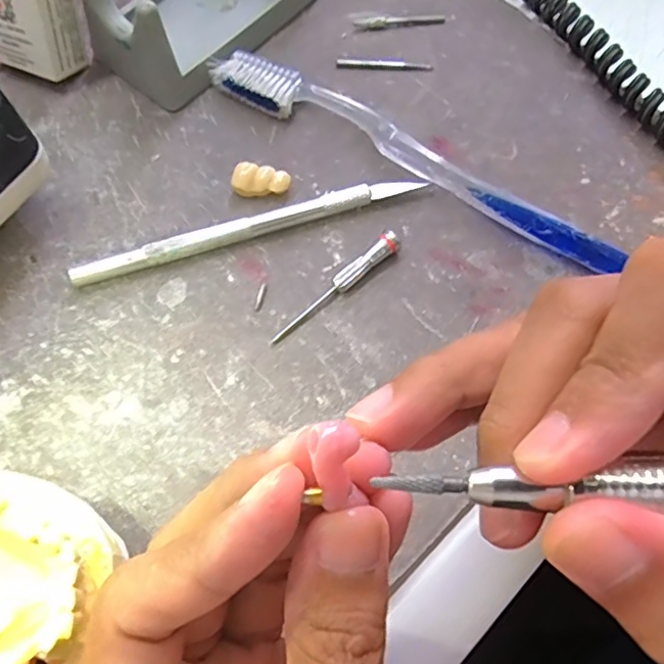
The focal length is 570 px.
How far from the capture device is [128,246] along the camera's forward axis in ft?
0.722

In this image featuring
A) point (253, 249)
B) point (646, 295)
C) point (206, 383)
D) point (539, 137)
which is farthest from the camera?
point (539, 137)

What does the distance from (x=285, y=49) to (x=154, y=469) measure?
0.192 metres

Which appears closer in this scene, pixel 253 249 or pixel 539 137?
pixel 253 249

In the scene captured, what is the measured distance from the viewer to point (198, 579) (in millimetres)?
104

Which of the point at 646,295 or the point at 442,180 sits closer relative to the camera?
the point at 646,295

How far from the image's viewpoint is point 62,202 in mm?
227

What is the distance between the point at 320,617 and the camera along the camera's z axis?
0.356 ft

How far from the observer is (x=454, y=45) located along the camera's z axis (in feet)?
0.869

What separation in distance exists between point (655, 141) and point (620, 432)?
19.3 centimetres

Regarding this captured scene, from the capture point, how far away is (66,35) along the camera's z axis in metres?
0.239

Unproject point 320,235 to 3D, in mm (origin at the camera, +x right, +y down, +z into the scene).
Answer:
(-5, -37, 223)

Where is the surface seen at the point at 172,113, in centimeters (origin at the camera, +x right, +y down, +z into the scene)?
(-6.9, -9.4, 24.6)

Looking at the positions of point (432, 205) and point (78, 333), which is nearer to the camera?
point (78, 333)

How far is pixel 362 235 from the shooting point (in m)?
0.223

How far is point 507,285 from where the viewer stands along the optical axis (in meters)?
0.215

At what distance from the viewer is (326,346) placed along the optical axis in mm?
205

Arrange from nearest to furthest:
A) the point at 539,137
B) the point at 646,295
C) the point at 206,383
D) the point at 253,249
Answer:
1. the point at 646,295
2. the point at 206,383
3. the point at 253,249
4. the point at 539,137

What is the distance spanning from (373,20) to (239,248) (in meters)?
0.131

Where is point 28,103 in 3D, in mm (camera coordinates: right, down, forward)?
(-131, -98, 247)

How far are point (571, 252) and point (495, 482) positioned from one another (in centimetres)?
13.8

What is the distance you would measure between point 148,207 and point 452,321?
126 millimetres

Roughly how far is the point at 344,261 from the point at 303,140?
6.0cm
